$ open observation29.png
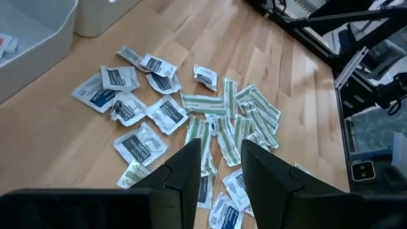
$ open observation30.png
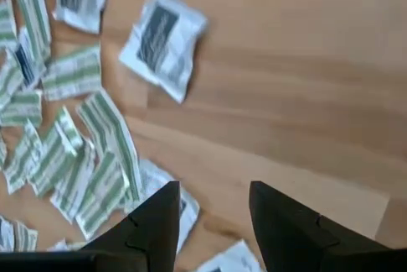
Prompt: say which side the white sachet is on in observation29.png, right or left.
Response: Left.

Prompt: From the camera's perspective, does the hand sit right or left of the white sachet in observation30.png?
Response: Right.

